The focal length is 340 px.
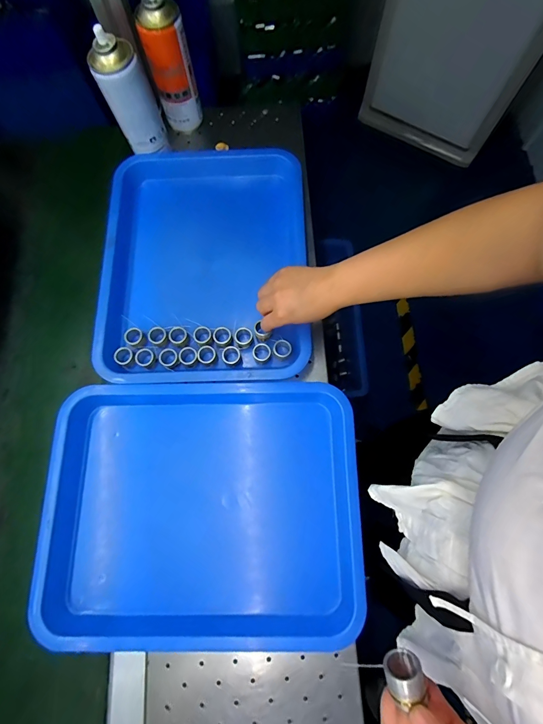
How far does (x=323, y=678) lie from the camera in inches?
15.49

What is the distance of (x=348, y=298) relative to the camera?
394 millimetres

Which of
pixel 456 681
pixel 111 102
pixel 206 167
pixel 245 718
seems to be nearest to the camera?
pixel 456 681

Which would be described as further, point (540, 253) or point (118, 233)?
point (118, 233)

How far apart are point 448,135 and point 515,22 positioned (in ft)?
1.145

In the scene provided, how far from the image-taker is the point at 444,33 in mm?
1270

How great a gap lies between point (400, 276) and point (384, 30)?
1545 millimetres

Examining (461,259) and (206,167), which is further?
(206,167)

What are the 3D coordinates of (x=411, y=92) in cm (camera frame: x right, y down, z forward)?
(57.9, -111.4, 141.4)

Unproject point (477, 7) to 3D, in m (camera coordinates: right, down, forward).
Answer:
(0.725, -1.247, 1.202)

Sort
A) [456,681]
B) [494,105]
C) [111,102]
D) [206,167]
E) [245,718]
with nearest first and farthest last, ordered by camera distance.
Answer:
[456,681], [245,718], [111,102], [206,167], [494,105]

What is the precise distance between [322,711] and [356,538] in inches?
7.31

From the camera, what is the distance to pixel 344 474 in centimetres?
43.7

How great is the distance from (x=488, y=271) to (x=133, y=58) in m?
0.517

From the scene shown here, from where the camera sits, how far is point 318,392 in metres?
0.452

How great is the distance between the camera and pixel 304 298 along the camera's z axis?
0.401 metres

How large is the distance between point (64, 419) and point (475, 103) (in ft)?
5.848

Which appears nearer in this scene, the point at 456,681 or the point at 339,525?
the point at 456,681

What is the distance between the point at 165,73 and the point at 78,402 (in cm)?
50.3

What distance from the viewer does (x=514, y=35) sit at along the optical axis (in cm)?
118.3

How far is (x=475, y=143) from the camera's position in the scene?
140.4cm

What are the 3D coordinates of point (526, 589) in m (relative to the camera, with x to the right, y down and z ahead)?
(0.123, 0.110, 0.165)

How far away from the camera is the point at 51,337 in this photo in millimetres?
523
